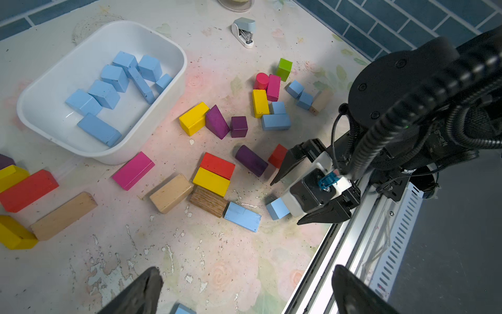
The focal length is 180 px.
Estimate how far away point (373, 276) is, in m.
0.32
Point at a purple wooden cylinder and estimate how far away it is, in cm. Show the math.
Pixel: (250, 159)
Edge pixels: (238, 150), (264, 171)
Size in the image = √((264 − 238)² + (171 − 150)²) = 33 px
True size ≈ 5.9 cm
Distance = focal length × true size / size in the image = 180 × 5.9 / 33 = 32.2 cm
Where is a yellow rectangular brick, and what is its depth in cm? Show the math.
Pixel: (192, 120)
Edge pixels: (182, 128), (209, 109)
Size in the image = √((209 − 182)² + (128 − 109)²) = 33 px
True size ≈ 6.0 cm
Distance = focal length × true size / size in the image = 180 × 6.0 / 33 = 32.7 cm
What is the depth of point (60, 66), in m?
0.27
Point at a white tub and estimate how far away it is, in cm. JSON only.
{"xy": [44, 112], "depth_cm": 26.7}
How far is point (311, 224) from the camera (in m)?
0.33
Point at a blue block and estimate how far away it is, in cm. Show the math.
Pixel: (241, 216)
Edge pixels: (227, 209), (258, 224)
Size in the image = √((258 − 227)² + (224 − 209)²) = 34 px
True size ≈ 5.9 cm
Distance = focal length × true size / size in the image = 180 × 5.9 / 34 = 31.2 cm
